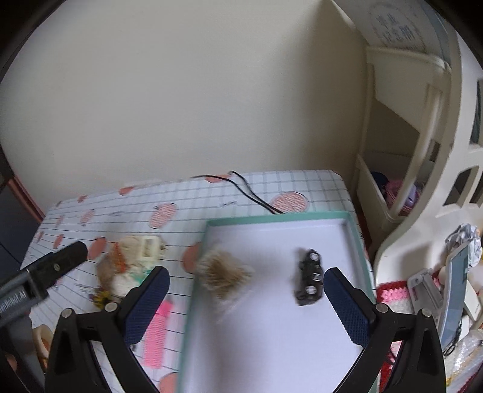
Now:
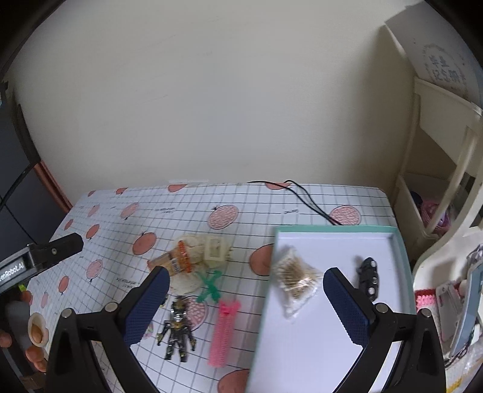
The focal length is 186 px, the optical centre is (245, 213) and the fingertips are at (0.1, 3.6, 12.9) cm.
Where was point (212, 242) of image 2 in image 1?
[147, 242]
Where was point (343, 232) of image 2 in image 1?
[281, 221]
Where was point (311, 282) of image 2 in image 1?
[238, 280]
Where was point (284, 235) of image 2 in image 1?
[214, 229]
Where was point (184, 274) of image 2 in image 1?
[121, 275]
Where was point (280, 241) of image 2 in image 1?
[210, 237]
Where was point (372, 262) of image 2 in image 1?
[313, 254]
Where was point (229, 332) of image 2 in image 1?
[162, 332]
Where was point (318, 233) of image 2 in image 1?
[252, 225]
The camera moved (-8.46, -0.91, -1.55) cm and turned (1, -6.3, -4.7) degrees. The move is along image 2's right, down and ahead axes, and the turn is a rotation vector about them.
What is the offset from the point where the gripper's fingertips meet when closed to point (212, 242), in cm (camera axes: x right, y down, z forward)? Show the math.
Match in image 1: (147, 242)
Lens distortion: too large to triangulate
Depth ≈ 31.6 cm
Right of the camera = (x - centre x) · depth / focal length = (212 - 245) · 31.6 / 186 = -5.6 cm
Down from the camera = (y - centre y) · depth / focal length = (242 - 213) · 31.6 / 186 = 4.9 cm
Offset = (right, down, depth) - fingertips = (-5.6, 4.9, 31.6) - (0.1, 3.6, 12.9) = (-5.7, 1.3, 18.7) cm
Would closing now pinch that exact spot? no
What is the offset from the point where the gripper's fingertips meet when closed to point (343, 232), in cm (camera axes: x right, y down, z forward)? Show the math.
Match in image 1: (281, 221)
Lens distortion: too large to triangulate
Depth ≈ 28.6 cm
Right of the camera ≈ 16.7 cm
Down from the camera ≈ 3.3 cm
Offset = (right, down, depth) - fingertips = (16.7, 3.3, 28.6) - (0.1, 3.6, 12.9) = (16.6, -0.3, 15.7) cm
Would closing now pinch that exact spot? no
